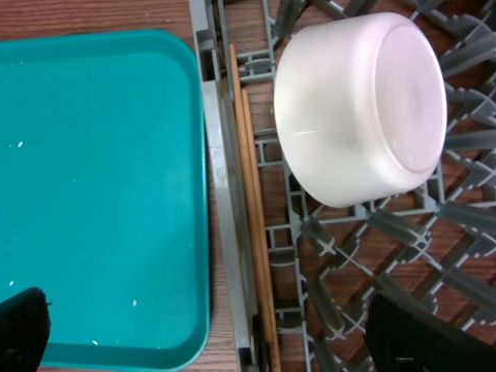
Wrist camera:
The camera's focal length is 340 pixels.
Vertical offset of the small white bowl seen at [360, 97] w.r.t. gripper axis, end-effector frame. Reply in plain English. Target offset 4 centimeters up.
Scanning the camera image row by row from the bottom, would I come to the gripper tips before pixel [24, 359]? No.
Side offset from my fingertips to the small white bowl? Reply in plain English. From here, 7 centimeters right.
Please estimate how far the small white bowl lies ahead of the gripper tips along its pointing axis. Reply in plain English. 9 centimeters ahead.
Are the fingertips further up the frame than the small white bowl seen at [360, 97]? No.
